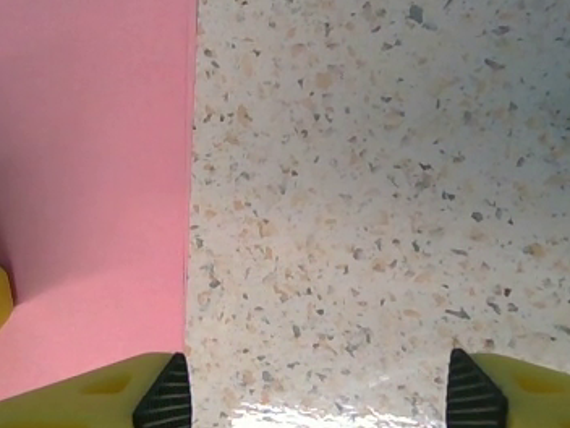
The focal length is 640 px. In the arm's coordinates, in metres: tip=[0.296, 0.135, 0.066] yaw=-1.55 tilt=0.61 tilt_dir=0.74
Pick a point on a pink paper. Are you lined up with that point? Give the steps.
Pink paper: at (57, 149)
Spot straight below the gripper: (425, 294)
Error right in the picture ≈ -0.104 m
Error up in the picture ≈ 0.034 m
Picture right, in the arm's axes = (cos(yaw), sin(yaw)) = (cos(-1.55), sin(-1.55)) = (0.021, -1.000)
Picture up, in the arm's axes = (-sin(yaw), cos(yaw)) = (1.000, 0.021)
Move = error right × picture right + error up × picture up = -0.104 × (0.021, -1.000) + 0.034 × (1.000, 0.021) = (0.032, 0.105) m
New position = tip + move = (0.296, 0.135) + (0.032, 0.105) = (0.328, 0.240) m
Length of the move = √(0.032² + 0.105²) = 0.110 m
Lined up (within 0.02 m)? 0.110 ≥ 0.02, so no
